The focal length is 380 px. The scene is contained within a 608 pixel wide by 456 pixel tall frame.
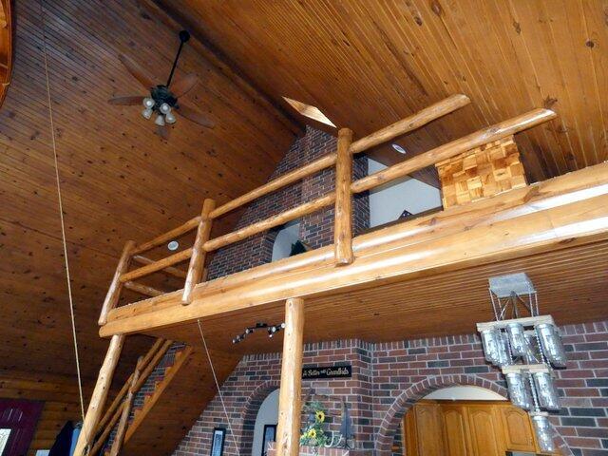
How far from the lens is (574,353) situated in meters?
3.84

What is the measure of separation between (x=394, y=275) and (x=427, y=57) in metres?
1.74

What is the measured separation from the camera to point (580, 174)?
7.38 ft

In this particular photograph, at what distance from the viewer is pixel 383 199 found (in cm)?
677

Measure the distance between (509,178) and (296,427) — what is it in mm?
2376

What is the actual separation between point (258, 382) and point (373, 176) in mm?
4354

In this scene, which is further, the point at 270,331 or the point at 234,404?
the point at 234,404

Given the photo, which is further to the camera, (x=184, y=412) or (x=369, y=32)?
(x=184, y=412)

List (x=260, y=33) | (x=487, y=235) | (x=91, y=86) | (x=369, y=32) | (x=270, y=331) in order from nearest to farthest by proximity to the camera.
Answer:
(x=487, y=235), (x=369, y=32), (x=270, y=331), (x=260, y=33), (x=91, y=86)

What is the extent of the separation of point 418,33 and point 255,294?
2544 mm

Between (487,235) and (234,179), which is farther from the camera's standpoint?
(234,179)

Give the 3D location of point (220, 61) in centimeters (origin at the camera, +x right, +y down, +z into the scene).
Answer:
(-138, -278, 636)

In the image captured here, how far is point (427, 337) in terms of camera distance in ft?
15.6

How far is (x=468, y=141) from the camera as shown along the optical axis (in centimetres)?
288

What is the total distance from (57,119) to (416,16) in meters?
5.24

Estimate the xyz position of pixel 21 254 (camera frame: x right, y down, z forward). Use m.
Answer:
(-4.43, 0.41, 6.00)

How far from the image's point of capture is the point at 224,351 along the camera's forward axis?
625 centimetres

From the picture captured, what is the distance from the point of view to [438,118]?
3.58m

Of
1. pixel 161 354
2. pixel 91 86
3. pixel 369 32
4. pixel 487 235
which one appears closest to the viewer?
pixel 487 235

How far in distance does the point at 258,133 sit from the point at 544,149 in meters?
5.37

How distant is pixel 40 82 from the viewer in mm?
5305

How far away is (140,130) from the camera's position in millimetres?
6250

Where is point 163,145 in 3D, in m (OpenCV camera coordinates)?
(-2.42, -1.42, 6.59)
